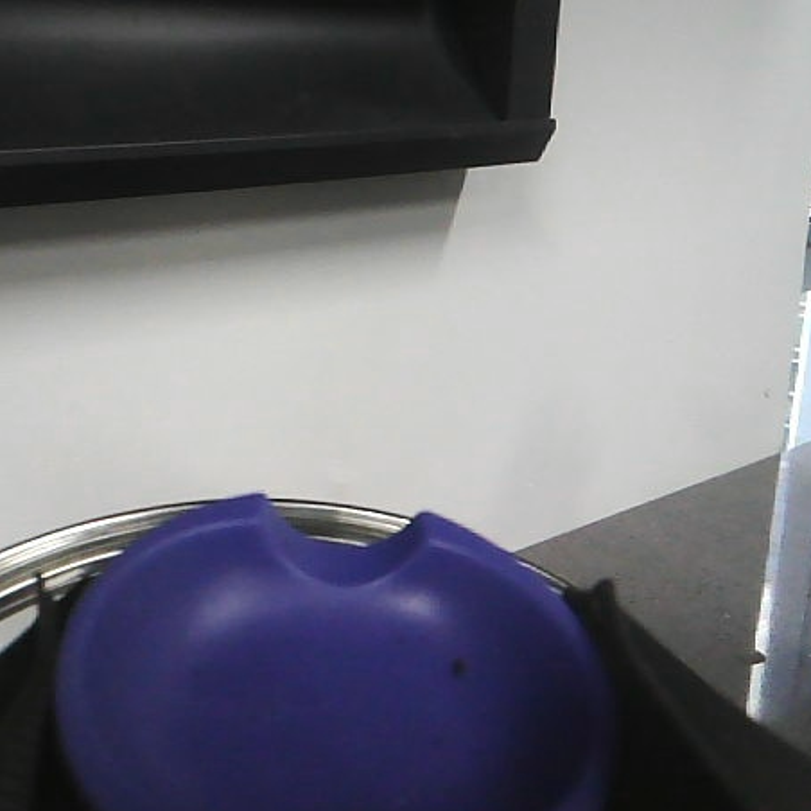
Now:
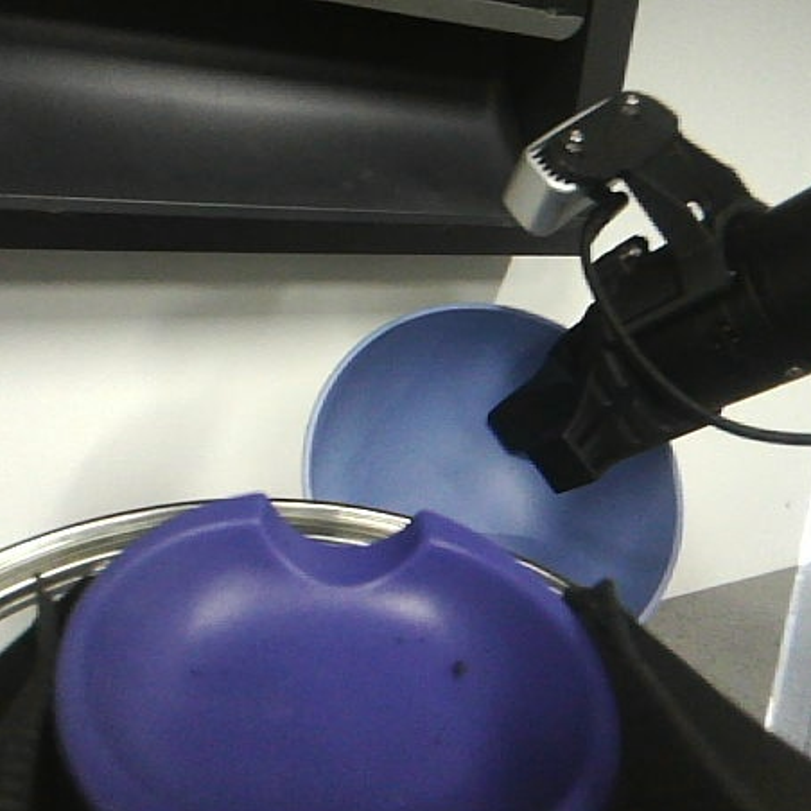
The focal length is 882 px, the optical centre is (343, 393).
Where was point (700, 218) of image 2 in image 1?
moved
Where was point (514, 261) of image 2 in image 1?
[469, 174]
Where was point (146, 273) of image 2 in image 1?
[85, 227]
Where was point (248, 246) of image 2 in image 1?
[186, 186]
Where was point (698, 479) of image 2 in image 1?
[676, 379]
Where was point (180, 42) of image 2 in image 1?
out of view
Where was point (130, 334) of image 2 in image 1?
[77, 293]
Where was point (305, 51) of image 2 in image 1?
out of view
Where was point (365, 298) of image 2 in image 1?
[318, 230]
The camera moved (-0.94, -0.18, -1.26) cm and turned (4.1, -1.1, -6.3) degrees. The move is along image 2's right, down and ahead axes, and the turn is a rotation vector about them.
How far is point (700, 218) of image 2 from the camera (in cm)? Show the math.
In image 1: it moved, so can't triangulate
Depth by eye ≈ 29.3 cm
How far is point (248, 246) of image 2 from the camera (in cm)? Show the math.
In image 1: (186, 186)
Lens distortion: small
Corrected for the turn = (186, 186) rotated by (-4.1, 1.1, 6.3) degrees = (225, 237)
Parallax in x = 225 − 248 = -23 px
Pixels from centre = 225 − 343 = -118 px
Depth = (focal length × move right − pixels from centre × move ahead) ÷ parallax = (882 × (-0.94) − (-118) × (-1.26)) ÷ (-23) = (-829.08 − 148.68) ÷ (-23) = -977.76 ÷ (-23) = 42.5 cm
